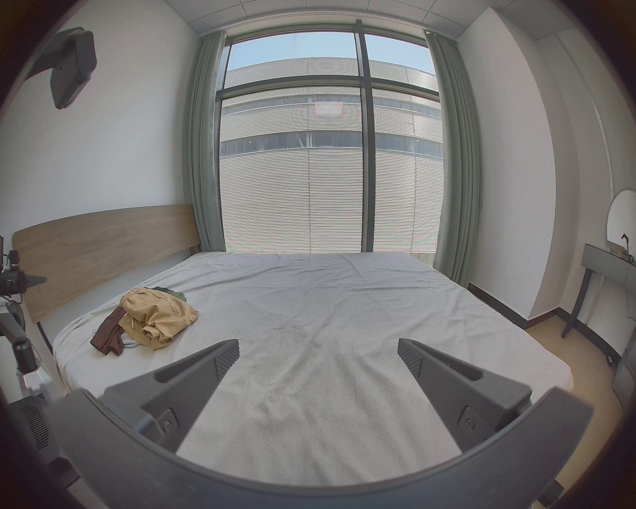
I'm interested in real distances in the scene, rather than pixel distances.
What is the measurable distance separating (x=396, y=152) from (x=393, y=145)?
64 mm

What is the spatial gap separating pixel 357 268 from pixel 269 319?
0.676 m

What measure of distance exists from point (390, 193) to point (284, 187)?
0.945 meters

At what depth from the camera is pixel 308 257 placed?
52.71 inches

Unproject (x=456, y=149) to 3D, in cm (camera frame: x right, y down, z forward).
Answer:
(124.1, -93.7, 111.6)

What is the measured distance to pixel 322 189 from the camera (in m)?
1.496

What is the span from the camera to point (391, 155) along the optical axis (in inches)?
51.63

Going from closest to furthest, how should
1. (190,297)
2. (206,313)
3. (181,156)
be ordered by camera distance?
1. (206,313)
2. (190,297)
3. (181,156)

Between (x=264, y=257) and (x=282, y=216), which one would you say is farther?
(x=282, y=216)

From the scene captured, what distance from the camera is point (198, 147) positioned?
1.193m

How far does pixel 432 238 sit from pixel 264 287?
5.056 ft

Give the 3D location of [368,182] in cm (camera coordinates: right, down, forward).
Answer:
(42.8, -60.6, 134.9)

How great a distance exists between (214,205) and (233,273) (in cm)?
80.9

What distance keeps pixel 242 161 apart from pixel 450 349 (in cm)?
191.4

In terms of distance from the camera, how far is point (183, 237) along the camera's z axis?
1257mm

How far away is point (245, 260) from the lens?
4.197 ft

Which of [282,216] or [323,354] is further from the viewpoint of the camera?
[282,216]

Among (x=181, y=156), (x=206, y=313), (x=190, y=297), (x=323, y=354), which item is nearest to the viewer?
(x=323, y=354)

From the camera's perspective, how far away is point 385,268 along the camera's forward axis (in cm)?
106.7

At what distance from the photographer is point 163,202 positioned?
109.3 centimetres

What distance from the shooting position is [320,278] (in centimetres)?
93.0

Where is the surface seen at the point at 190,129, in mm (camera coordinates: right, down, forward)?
(-1194, -1177, 1141)

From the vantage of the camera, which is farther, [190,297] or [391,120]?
[391,120]
